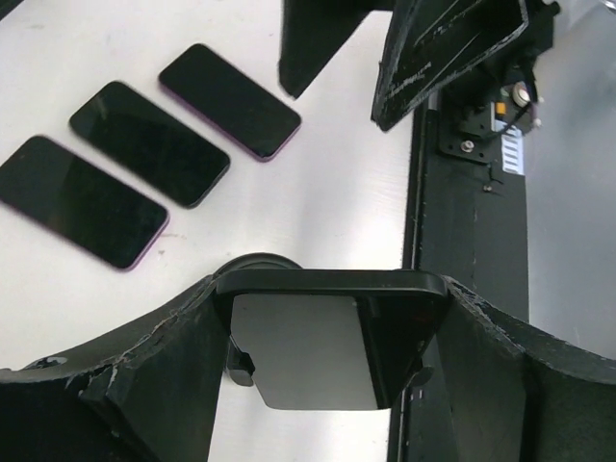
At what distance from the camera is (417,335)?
0.436ft

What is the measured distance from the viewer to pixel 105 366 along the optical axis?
0.073 metres

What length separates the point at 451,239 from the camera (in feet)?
1.461

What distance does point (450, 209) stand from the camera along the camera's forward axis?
1.501ft

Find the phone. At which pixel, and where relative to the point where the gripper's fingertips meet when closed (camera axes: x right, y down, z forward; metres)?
(252,125), offset (-0.066, -0.130, 0.293)

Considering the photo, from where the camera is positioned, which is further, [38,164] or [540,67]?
[540,67]

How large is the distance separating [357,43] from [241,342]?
0.462 meters

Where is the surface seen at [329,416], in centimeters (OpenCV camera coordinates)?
(2.0, 16.6, 37.0)

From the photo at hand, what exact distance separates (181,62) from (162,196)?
0.151 meters

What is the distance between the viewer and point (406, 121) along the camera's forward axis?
485 mm

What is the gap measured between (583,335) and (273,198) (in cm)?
36.9

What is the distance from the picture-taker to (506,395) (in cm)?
8.1

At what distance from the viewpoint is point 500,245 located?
452mm

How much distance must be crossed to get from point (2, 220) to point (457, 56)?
0.394 metres

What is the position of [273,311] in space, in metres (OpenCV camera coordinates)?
(-0.010, 0.024, 0.126)

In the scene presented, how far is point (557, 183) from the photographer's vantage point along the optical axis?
49.4cm

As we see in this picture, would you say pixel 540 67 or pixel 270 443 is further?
pixel 540 67

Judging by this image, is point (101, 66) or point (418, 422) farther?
point (101, 66)
